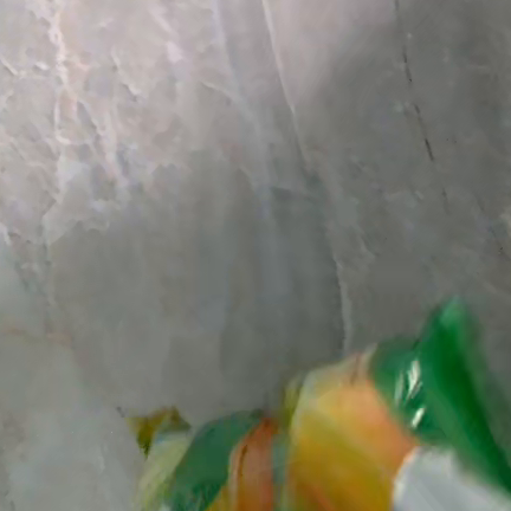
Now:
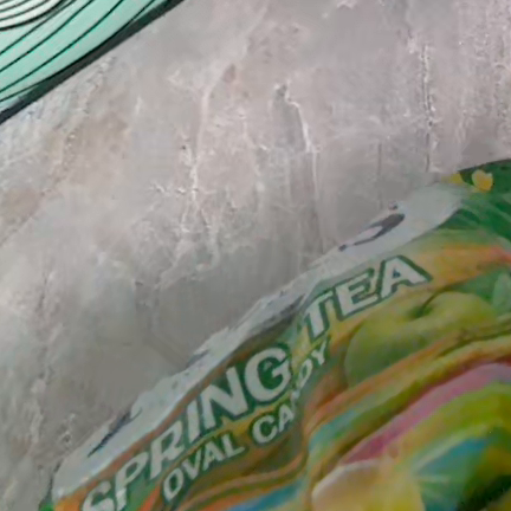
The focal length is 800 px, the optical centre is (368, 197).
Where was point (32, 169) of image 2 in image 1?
out of view
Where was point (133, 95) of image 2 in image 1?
out of view
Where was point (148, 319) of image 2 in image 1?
[40, 293]
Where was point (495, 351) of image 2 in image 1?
moved
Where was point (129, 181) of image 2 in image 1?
out of view
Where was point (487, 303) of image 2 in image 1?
moved
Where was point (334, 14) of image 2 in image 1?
out of view
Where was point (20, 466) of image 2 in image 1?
out of view
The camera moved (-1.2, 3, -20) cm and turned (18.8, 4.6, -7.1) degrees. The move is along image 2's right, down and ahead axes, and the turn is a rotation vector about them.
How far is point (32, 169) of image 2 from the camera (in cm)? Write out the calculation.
Match in image 1: out of view, so can't triangulate
Estimated depth ≈ 45.7 cm
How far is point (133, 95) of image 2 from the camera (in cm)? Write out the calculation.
Match in image 1: out of view, so can't triangulate
Estimated depth ≈ 44.0 cm
